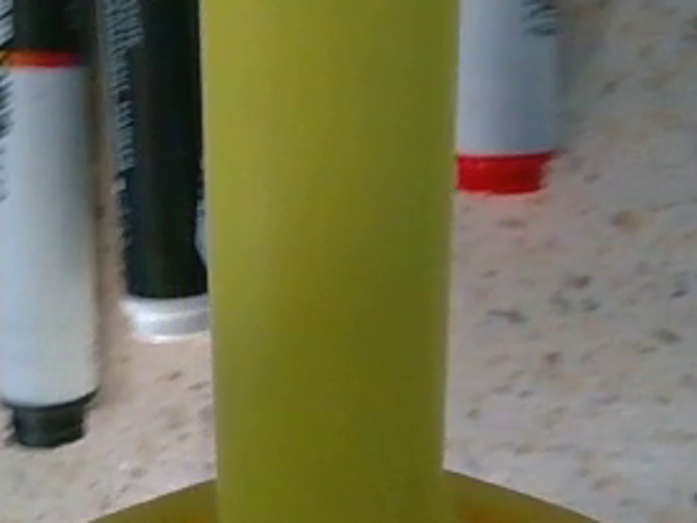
| less depth (the yellow pen @ (332, 276) vs the black-and-white pen @ (36, 200)) | the yellow pen |
| less depth (the point at (213, 269) vs the point at (579, 486)) | the point at (213, 269) |
| less depth (the point at (119, 400) vs the point at (683, 34)) | the point at (683, 34) |
